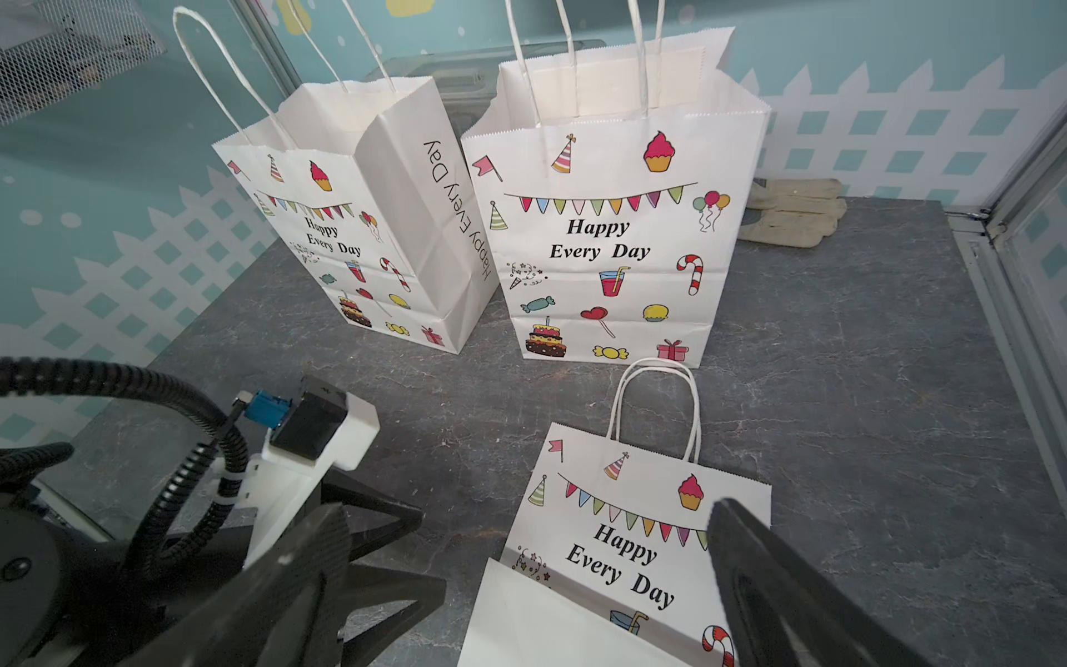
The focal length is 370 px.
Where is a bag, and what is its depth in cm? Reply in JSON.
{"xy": [350, 168], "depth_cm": 32.1}
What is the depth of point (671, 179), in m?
0.271
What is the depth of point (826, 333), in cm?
42.5
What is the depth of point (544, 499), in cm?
37.4
